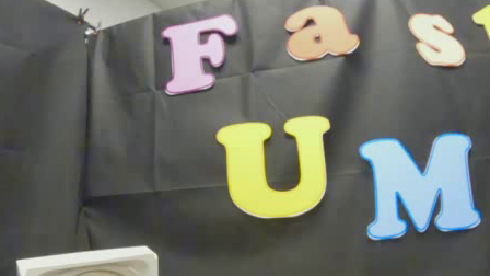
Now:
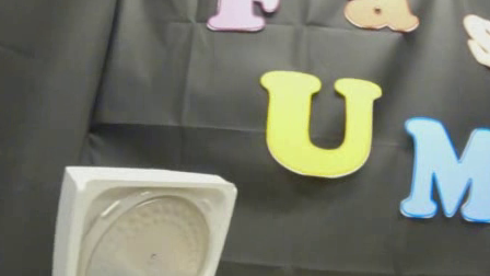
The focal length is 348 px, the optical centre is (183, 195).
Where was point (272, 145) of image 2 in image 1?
[235, 196]
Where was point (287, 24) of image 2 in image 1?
[234, 75]
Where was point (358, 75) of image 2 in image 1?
[306, 110]
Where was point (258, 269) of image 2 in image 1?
out of view
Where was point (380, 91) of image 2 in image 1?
[328, 123]
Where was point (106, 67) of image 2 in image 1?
[89, 144]
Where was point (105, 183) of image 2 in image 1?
[38, 270]
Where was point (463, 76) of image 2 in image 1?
[416, 83]
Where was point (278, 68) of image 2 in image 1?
[230, 122]
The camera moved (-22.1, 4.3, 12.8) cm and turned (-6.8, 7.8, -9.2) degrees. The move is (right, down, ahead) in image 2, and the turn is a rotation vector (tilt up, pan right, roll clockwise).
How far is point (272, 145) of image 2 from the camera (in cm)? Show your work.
Match in image 1: (235, 196)
Lens distortion: too large to triangulate
Estimated depth ≈ 92.7 cm
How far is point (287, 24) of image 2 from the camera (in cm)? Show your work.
Match in image 1: (234, 75)
Lens distortion: too large to triangulate
Estimated depth ≈ 94.0 cm
